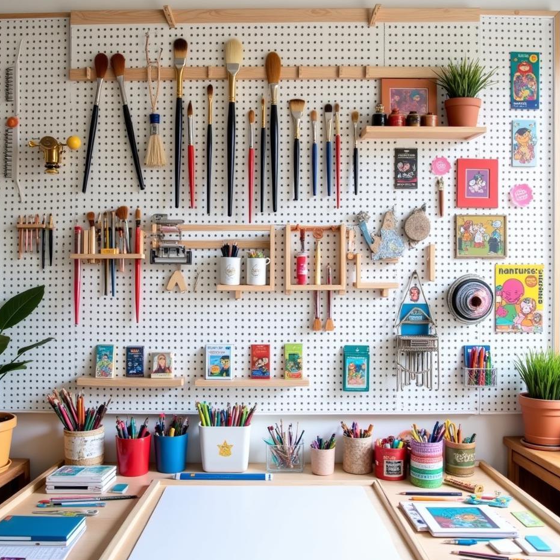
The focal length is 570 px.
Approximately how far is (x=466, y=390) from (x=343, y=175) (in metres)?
0.94

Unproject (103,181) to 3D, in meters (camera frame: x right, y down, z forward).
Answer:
(-0.67, -0.37, 2.14)

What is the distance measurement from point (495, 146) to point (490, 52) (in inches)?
14.0

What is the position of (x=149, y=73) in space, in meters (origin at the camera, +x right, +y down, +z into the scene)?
(-0.49, -0.77, 2.11)

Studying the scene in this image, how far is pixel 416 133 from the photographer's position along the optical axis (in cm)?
207

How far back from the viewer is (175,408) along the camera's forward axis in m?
2.15

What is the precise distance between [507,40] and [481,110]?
0.29 meters

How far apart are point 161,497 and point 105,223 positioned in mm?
995

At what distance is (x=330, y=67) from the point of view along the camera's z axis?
83.5 inches

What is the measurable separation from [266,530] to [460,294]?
3.55ft

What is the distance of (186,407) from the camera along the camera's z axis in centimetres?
215

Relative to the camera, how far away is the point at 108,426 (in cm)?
218

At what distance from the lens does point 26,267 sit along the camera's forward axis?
2138 mm

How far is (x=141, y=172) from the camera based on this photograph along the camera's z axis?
2114 mm

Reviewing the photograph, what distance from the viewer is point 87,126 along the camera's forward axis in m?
2.14

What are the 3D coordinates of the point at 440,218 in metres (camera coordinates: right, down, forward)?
(0.61, -0.23, 2.16)

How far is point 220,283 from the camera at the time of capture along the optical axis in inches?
83.8

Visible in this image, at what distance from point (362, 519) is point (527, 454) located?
73 cm
